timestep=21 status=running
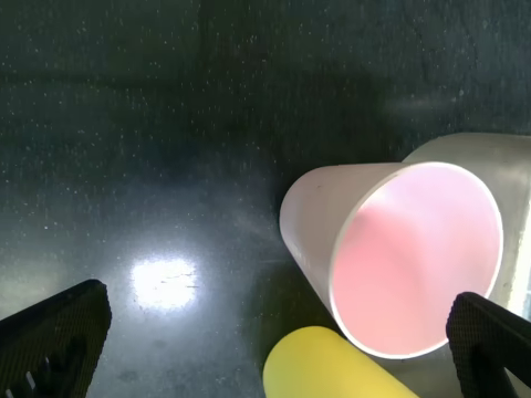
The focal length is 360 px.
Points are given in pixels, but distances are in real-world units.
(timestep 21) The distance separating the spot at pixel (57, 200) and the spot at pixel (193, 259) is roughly 2.7 in.
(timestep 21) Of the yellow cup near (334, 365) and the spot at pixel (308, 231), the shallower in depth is the spot at pixel (308, 231).
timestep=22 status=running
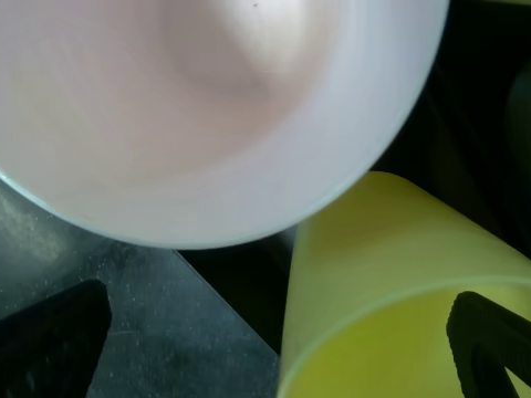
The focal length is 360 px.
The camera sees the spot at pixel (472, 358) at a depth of 3.5 in.
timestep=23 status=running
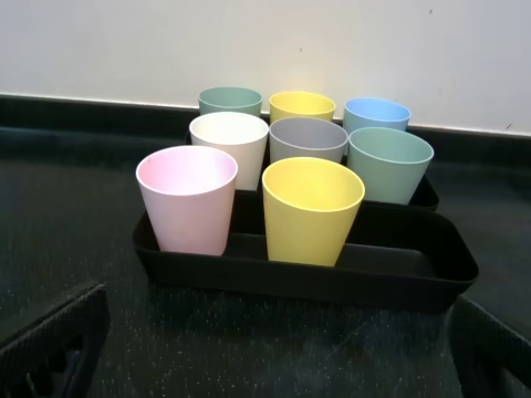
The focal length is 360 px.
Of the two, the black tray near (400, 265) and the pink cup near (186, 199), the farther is the black tray.
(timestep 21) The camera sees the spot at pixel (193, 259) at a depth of 7.3 in.
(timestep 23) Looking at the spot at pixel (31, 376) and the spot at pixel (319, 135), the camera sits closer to the spot at pixel (31, 376).
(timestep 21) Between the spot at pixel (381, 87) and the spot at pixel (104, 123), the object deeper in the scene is the spot at pixel (381, 87).
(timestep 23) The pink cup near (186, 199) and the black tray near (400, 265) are 7.8 in apart.
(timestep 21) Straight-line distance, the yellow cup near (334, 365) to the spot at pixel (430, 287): 2.3 in.
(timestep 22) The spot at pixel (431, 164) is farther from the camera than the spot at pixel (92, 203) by 3.7 in.
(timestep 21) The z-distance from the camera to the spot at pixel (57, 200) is 6.2 in.
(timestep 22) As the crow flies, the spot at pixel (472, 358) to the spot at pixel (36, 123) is 4.3 in.
